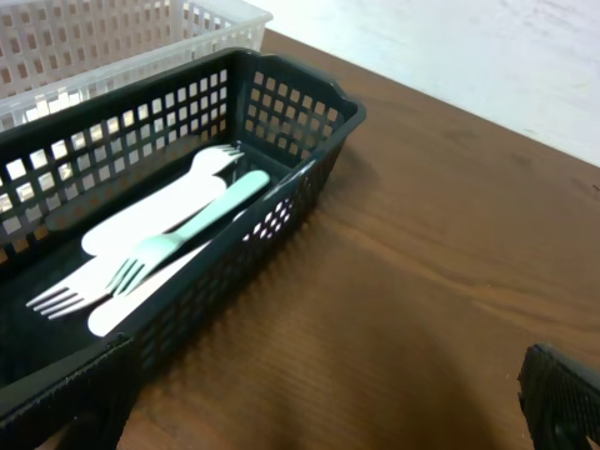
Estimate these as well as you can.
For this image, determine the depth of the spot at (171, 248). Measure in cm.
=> About 26.0 cm.
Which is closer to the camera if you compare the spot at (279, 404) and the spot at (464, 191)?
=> The spot at (279, 404) sits closer.
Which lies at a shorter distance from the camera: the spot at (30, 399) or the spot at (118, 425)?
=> The nearer one is the spot at (30, 399).
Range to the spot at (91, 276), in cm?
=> Around 25.0 cm.
